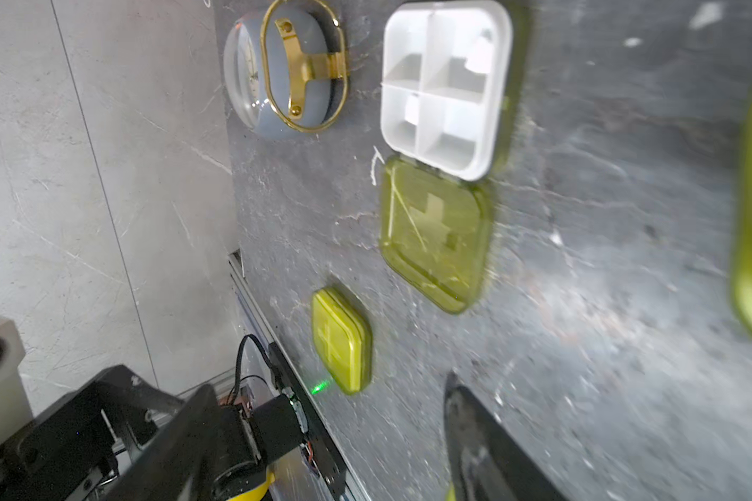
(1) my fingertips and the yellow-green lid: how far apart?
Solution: Distance is 11.4 cm.
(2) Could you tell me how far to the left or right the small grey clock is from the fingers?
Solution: Just about 3.4 cm left.
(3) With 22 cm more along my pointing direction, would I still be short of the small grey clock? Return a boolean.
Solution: False
